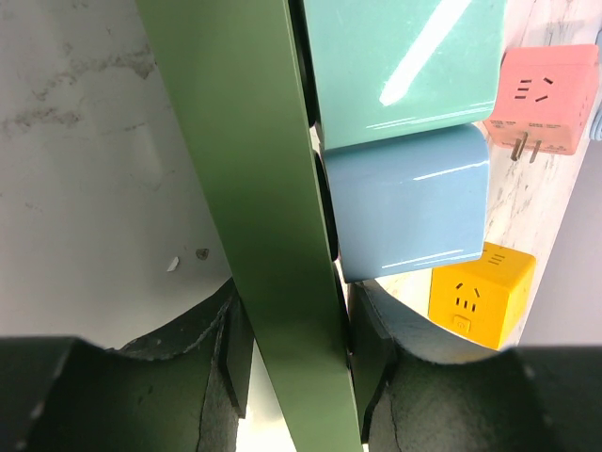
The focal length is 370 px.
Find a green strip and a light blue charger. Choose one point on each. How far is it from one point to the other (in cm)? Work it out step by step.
Green strip: pixel (224, 52), depth ≈ 7.4 cm
Light blue charger: pixel (408, 193), depth ≈ 9.7 cm
Gap across the image ≈ 5.1 cm
Depth gap = 9.7 − 7.4 = 2.3 cm
Straight-line distance = √(gap across the image² + depth gap²) = √(5.1² + 2.3²) = 5.6 cm
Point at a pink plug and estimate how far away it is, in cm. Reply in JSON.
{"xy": [548, 84], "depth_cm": 26.9}
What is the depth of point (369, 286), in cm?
11.6
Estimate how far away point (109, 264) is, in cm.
11.2
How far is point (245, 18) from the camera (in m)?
0.071
